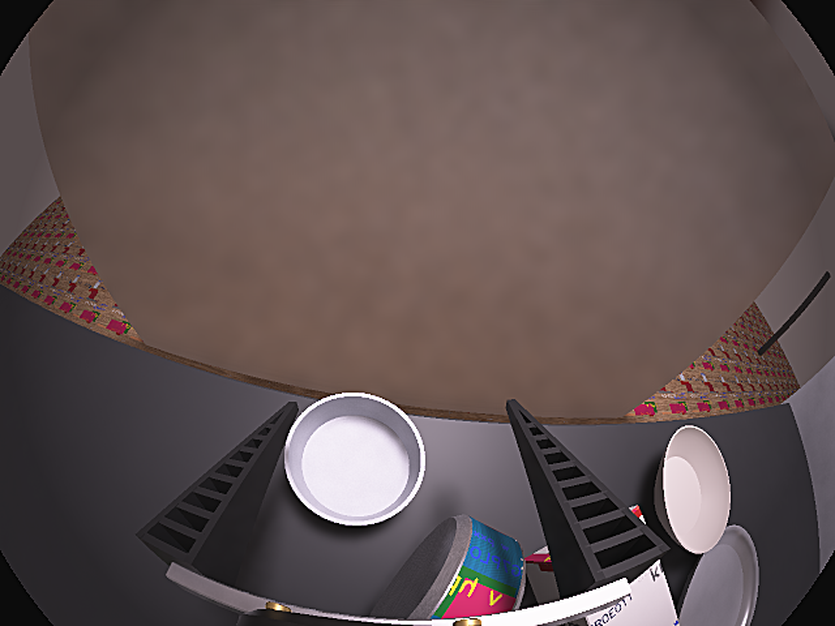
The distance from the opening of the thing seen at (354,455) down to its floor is 23 mm.
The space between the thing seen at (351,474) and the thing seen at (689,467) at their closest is 182 mm.
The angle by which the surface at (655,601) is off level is 0°.
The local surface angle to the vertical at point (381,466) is 90°.
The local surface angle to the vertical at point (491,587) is 68°.
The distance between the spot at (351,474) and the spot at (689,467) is 305 mm.
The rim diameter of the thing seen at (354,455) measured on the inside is 74 mm.
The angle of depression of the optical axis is 48°.
